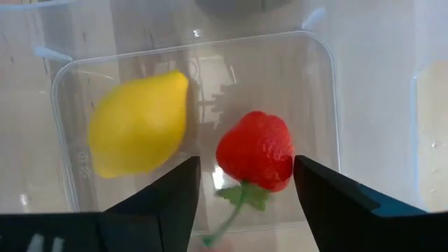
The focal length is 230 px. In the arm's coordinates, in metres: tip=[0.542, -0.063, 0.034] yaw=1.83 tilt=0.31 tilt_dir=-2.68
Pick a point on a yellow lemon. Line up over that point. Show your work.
Yellow lemon: at (138, 123)
Spot straight below the gripper: (249, 165)
Gap right in the image ≈ -0.055 m
Gap up in the image ≈ 0.019 m
Image right, in the arm's axes = (cos(yaw), sin(yaw)) = (cos(1.83), sin(1.83)) = (-0.256, 0.967)
Image up, in the arm's axes = (-sin(yaw), cos(yaw)) = (-0.967, -0.256)
Move = gap right × image right + gap up × image up = -0.055 × (-0.256, 0.967) + 0.019 × (-0.967, -0.256) = (-0.004, -0.058) m
Goal = tip + move = (0.542, -0.063) + (-0.004, -0.058) = (0.538, -0.121) m
Distance to move = √((-0.004)² + (-0.058)²) = 0.058 m
Already lined up (within 0.02 m)? 0.058 ≥ 0.02, so no
